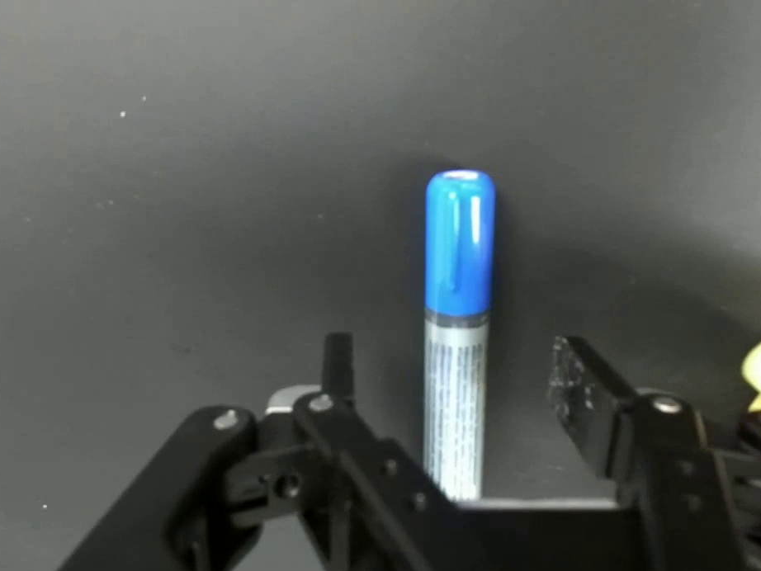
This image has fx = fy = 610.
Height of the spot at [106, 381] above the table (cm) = 0.0
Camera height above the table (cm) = 16.7
